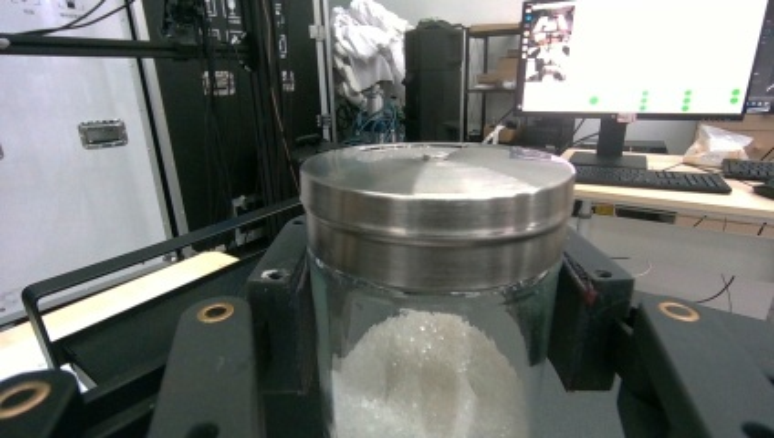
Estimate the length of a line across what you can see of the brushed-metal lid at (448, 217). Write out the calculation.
Physical size ≈ 4.6 cm
Edges: (307, 217), (568, 217)
Apparent size = 568 − 307 = 261 px
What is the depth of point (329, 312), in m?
0.075
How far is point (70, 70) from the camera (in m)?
1.444
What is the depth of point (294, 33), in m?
2.137
